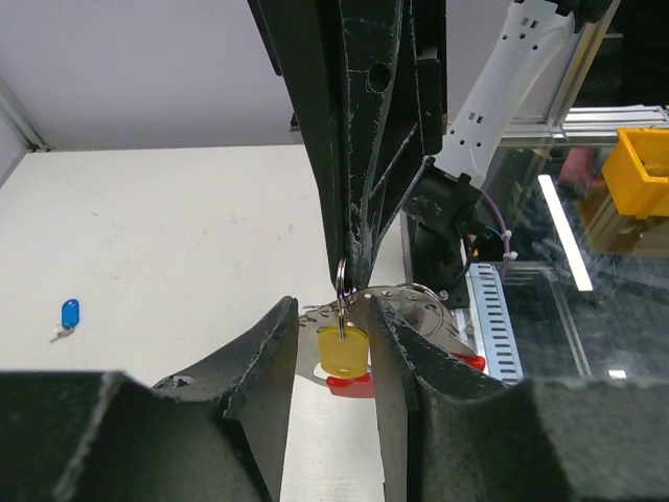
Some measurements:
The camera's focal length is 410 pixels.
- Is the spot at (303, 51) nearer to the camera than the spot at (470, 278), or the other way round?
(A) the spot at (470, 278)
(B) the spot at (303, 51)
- (B)
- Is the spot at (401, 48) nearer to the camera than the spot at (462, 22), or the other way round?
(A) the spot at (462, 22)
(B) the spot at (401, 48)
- (B)
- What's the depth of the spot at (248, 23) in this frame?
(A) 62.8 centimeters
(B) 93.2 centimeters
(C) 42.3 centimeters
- (A)
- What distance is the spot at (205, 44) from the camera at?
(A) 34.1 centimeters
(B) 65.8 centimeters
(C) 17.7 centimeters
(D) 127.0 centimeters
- (B)
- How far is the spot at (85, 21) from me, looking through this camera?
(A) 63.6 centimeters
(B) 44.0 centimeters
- (A)
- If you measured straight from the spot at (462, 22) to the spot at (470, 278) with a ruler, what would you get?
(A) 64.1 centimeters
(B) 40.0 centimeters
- (B)
